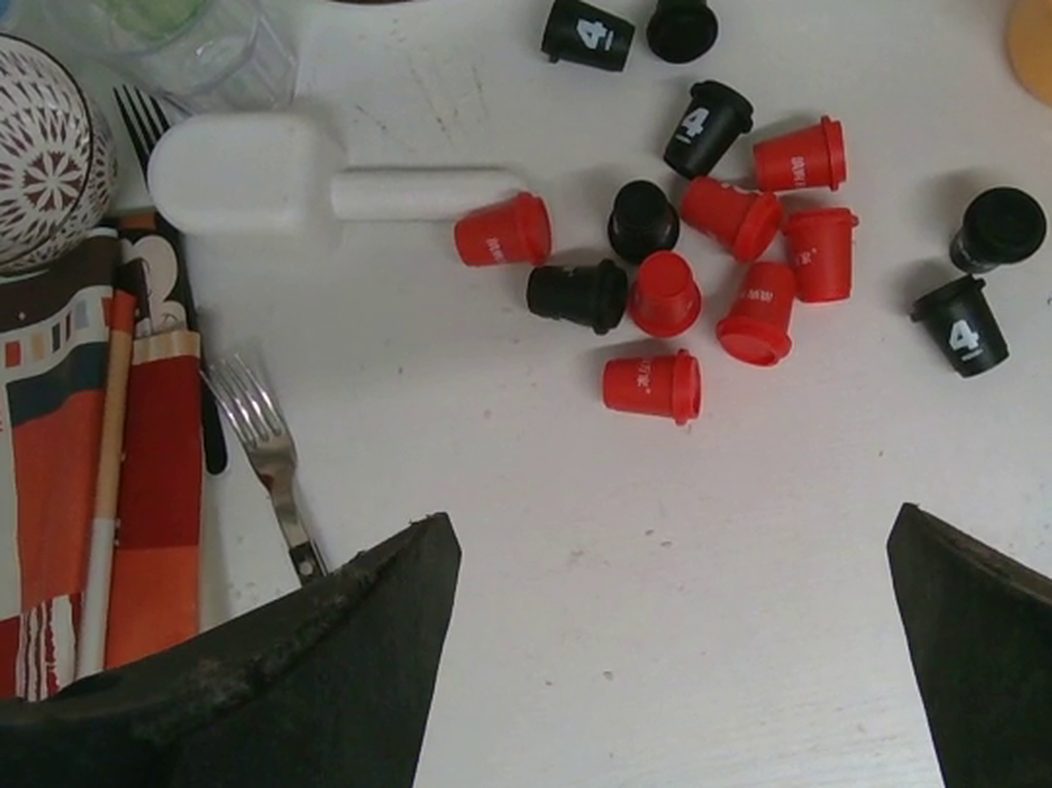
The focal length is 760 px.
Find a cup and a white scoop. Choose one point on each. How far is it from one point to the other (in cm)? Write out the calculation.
Cup: at (165, 12), depth ~ 37.9 cm
White scoop: at (264, 173), depth ~ 36.4 cm
Gap across the image ~ 10.4 cm
Depth gap = 37.9 - 36.4 = 1.5 cm
Straight-line distance = sqrt(gap across the image**2 + depth gap**2) = sqrt(10.4**2 + 1.5**2) = 10.5 cm
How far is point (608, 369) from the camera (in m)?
0.363
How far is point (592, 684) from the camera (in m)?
0.364
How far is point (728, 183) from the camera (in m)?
0.396
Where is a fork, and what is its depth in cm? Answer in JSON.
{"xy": [239, 385], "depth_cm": 38.7}
